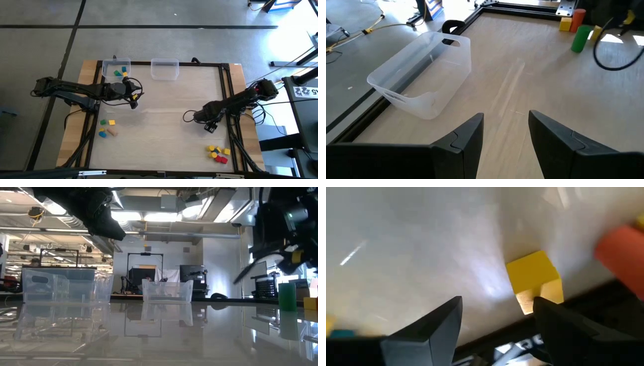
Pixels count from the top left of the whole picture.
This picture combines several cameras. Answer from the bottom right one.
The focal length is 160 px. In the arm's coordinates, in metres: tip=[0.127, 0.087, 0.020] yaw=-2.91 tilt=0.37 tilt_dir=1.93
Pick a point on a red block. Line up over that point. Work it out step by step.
Red block: at (624, 242)
Going straight down, the gripper lands at: (494, 274)
Error right in the picture ≈ 0.088 m
Error up in the picture ≈ 0.032 m
Picture right, in the arm's axes = (cos(yaw), sin(yaw)) = (cos(-2.91), sin(-2.91)) = (-0.973, -0.230)
Picture up, in the arm's axes = (-sin(yaw), cos(yaw)) = (0.230, -0.973)
Move = error right * picture right + error up * picture up = 0.088 * (-0.973, -0.230) + 0.032 * (0.230, -0.973) = (-0.078, -0.051) m
New position = tip + move = (0.127, 0.087) + (-0.078, -0.051) = (0.049, 0.036) m
Distance to move = sqrt((-0.078)^2 + (-0.051)^2) = 0.093 m
Lined up to begin with (within 0.02 m)? 0.093 >= 0.02, so no
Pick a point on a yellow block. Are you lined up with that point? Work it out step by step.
Yellow block: at (533, 280)
Going straight down, the gripper lands at: (494, 274)
Error right in the picture ≈ 0.023 m
Error up in the picture ≈ 0.014 m (measured in the arm's xy plane; from this camera angle, the point appears below the landing spot)
Picture right, in the arm's axes = (cos(yaw), sin(yaw)) = (cos(-2.91), sin(-2.91)) = (-0.973, -0.230)
Picture up, in the arm's axes = (-sin(yaw), cos(yaw)) = (0.230, -0.973)
Move = error right * picture right + error up * picture up = 0.023 * (-0.973, -0.230) + 0.014 * (0.230, -0.973) = (-0.019, -0.019) m
New position = tip + move = (0.127, 0.087) + (-0.019, -0.019) = (0.108, 0.068) m
Distance to move = sqrt((-0.019)^2 + (-0.019)^2) = 0.027 m
Lined up (within 0.02 m)? 0.027 >= 0.02, so no
